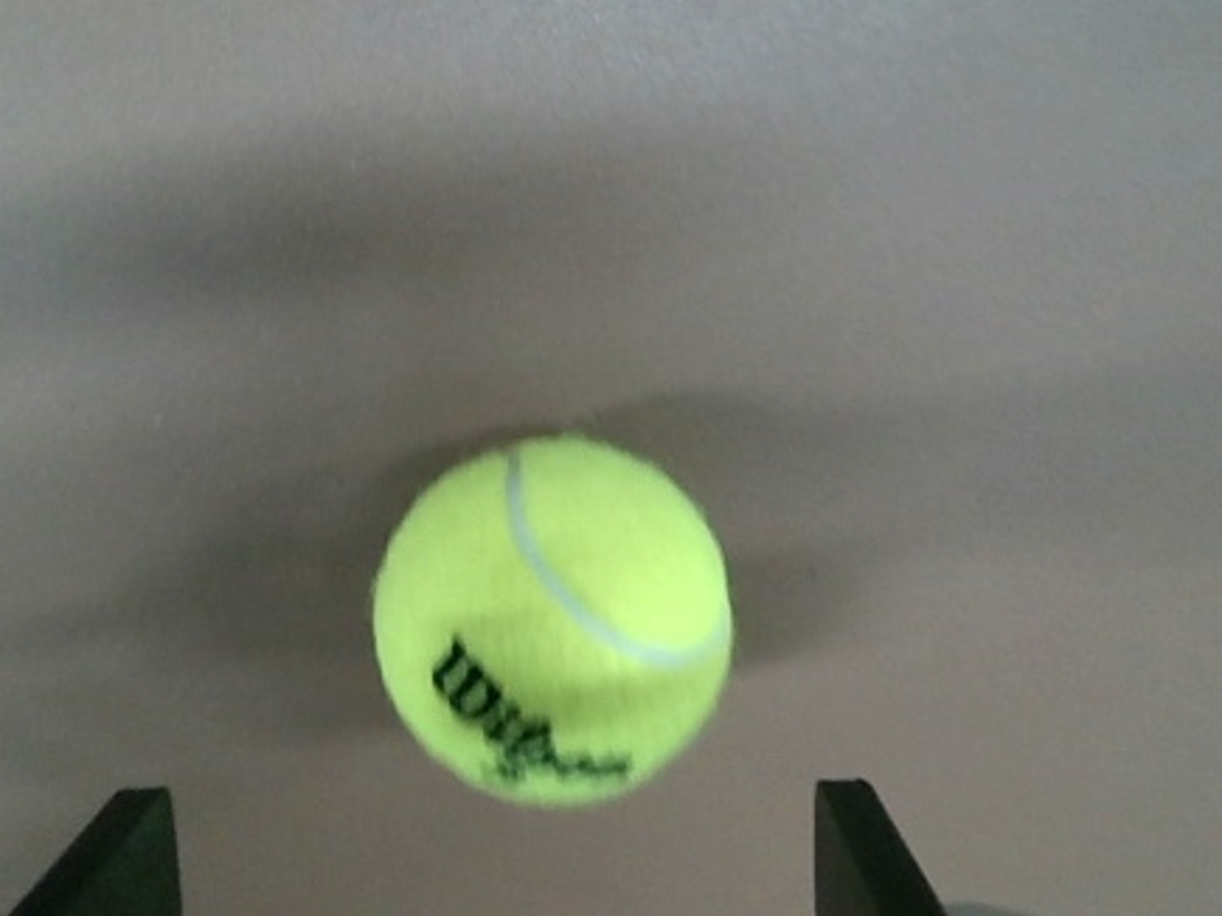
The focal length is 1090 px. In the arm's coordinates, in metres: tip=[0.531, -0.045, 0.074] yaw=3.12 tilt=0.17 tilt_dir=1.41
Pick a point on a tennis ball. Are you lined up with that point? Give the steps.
Tennis ball: pixel (552, 597)
Spot straight below the gripper: (508, 715)
Gap right in the picture ≈ 0.009 m
Gap up in the picture ≈ 0.020 m
Picture right, in the arm's axes = (cos(yaw), sin(yaw)) = (cos(3.12), sin(3.12)) = (-1.000, 0.022)
Picture up, in the arm's axes = (-sin(yaw), cos(yaw)) = (-0.022, -1.000)
Move = gap right · picture right + gap up · picture up = 0.009 · (-1.000, 0.022) + 0.020 · (-0.022, -1.000) = (-0.009, -0.020) m
Goal = tip + move = (0.531, -0.045) + (-0.009, -0.020) = (0.522, -0.065) m
Distance to move = √((-0.009)² + (-0.020)²) = 0.022 m
Lined up (within 0.02 m)? 0.022 ≥ 0.02, so no
